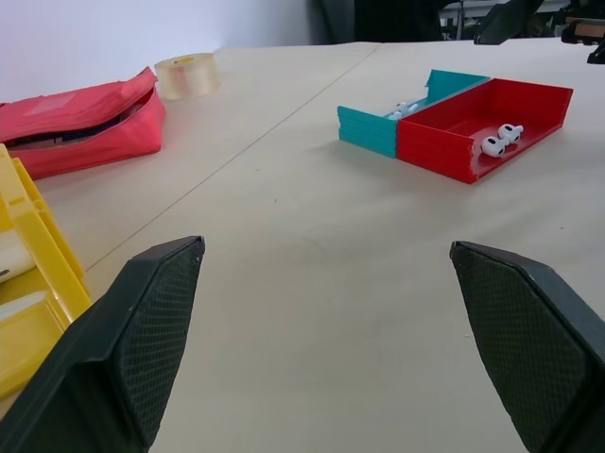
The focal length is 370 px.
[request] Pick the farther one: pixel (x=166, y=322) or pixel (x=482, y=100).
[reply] Pixel (x=482, y=100)
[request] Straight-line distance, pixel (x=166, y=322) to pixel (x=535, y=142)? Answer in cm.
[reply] Roughly 39.4cm
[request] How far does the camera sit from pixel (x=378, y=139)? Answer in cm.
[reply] Roughly 37.4cm
